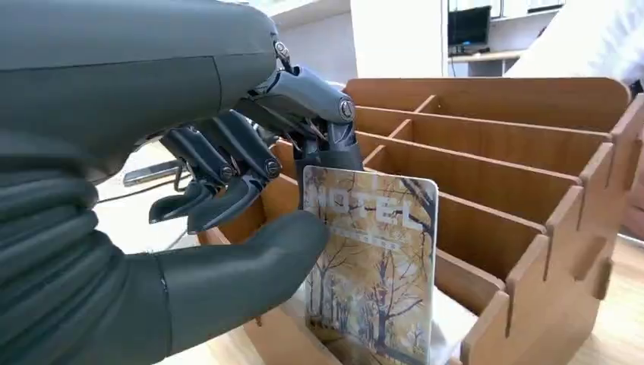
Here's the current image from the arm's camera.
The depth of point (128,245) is 38.4 centimetres.
